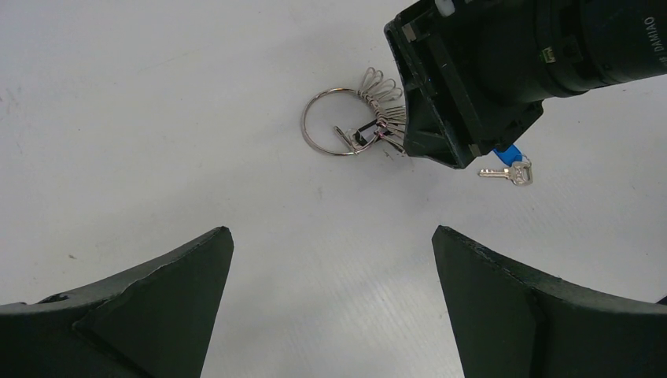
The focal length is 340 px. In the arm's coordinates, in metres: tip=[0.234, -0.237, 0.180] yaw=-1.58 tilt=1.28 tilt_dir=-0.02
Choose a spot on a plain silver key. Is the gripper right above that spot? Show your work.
Plain silver key: at (517, 173)
Where the gripper would land: (331, 285)
Offset right in the picture ≈ 0.183 m
Offset up in the picture ≈ 0.109 m
Picture right, in the arm's axes = (cos(yaw), sin(yaw)) = (cos(-1.58), sin(-1.58)) = (-0.009, -1.000)
Picture up, in the arm's axes = (-sin(yaw), cos(yaw)) = (1.000, -0.009)
Move = offset right * picture right + offset up * picture up = 0.183 * (-0.009, -1.000) + 0.109 * (1.000, -0.009) = (0.107, -0.184) m
New position = tip + move = (0.234, -0.237) + (0.107, -0.184) = (0.341, -0.421) m
Length of the move = sqrt(0.107^2 + (-0.184)^2) = 0.213 m
Lined up (within 0.02 m)? 0.213 >= 0.02, so no
